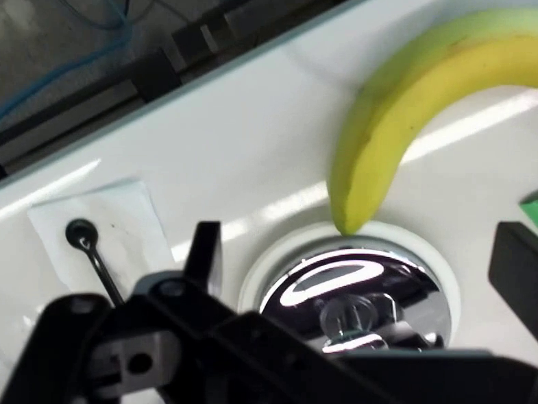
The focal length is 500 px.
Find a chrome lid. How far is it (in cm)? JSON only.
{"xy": [353, 293], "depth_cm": 33.2}
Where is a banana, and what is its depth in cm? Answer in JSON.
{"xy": [529, 47], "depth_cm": 25.3}
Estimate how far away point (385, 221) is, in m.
0.33
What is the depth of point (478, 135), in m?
0.31
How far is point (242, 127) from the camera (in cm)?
30.9
